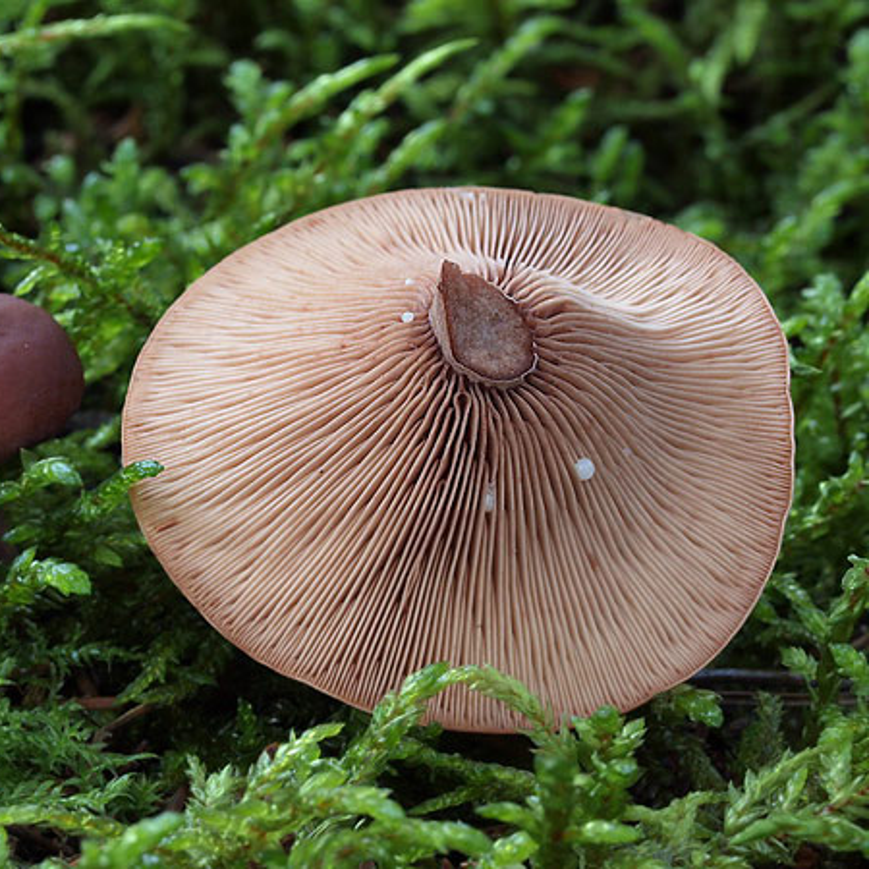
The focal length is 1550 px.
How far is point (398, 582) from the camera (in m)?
0.16
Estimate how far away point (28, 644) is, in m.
0.17
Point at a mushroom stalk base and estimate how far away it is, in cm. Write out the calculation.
Pixel: (481, 329)
Endpoints: (441, 273), (518, 383)
Span in the image = √((518 - 441)² + (383 - 273)²) = 134 px
Actual span ≈ 1.4 cm
Depth = focal length · actual span / span in the image = 1550 · 1.4 / 134 = 16.2 cm
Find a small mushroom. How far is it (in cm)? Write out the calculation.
Pixel: (472, 448)
Endpoints: (124, 437), (790, 460)
Span in the image = √((790 - 124)² + (460 - 437)²) = 666 px
Actual span ≈ 6.9 cm
Depth = focal length · actual span / span in the image = 1550 · 6.9 / 666 = 16.1 cm
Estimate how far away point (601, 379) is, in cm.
16.1
